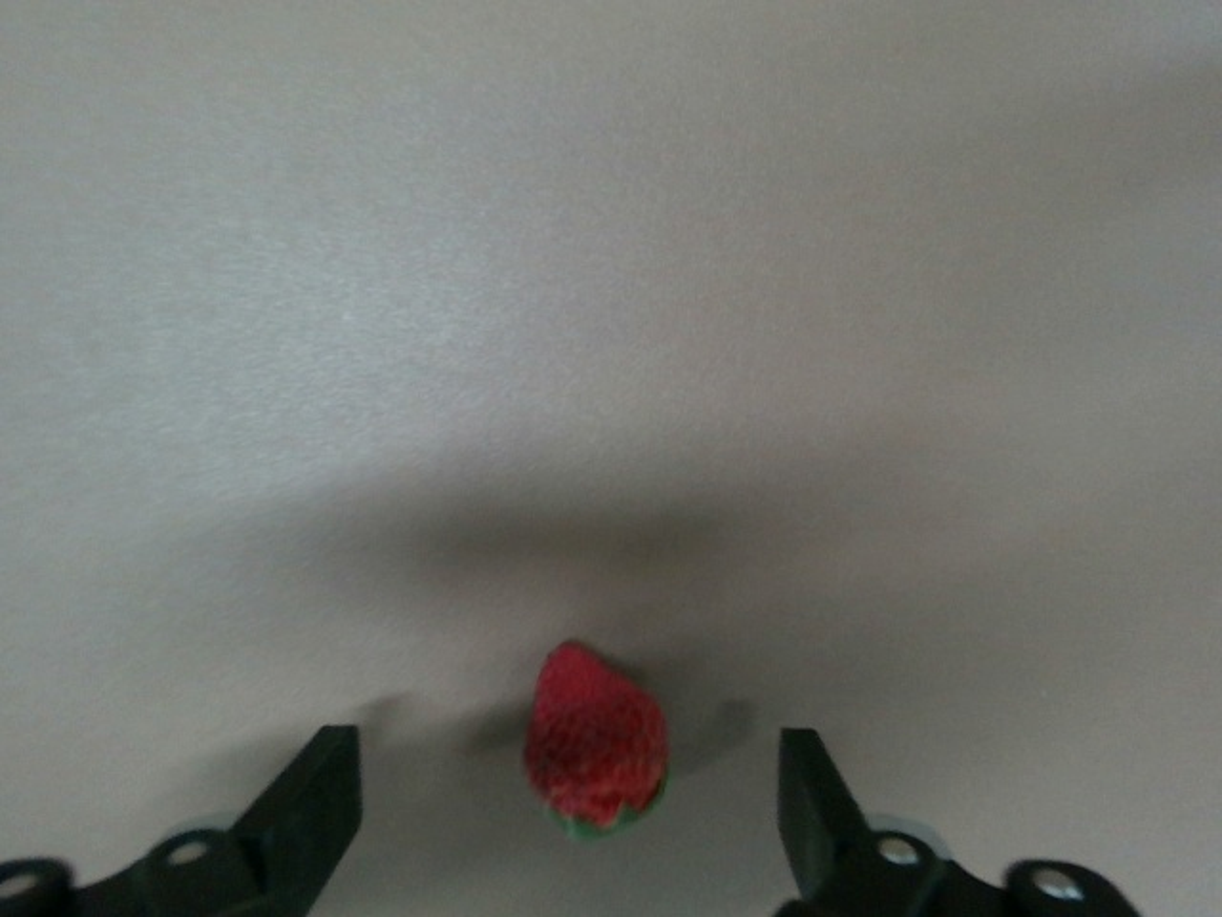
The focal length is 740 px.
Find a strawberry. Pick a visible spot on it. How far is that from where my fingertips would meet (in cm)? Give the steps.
Where the fingertips would meet: at (570, 746), depth ≈ 16.4 cm
Strawberry: at (596, 740), depth ≈ 15.0 cm
Forward = object depth - fingertip depth = 15.0 - 16.4 = -1.4 cm
Right of the fingertips ≈ 0.6 cm
Down from the fingertips ≈ -0.7 cm
Distance = √(forward² + right² + down²) = √((-1.4)² + 0.6² + (-0.7)²) = 1.7 cm
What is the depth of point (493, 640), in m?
0.163
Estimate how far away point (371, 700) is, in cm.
16.0
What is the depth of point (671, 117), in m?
0.159
